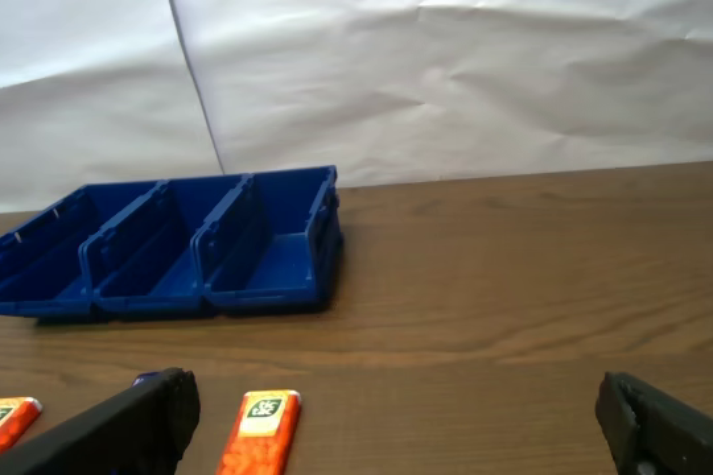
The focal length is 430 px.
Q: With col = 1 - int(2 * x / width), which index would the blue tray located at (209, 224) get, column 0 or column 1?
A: column 1
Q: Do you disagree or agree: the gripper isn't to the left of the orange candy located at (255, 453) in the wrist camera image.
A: agree
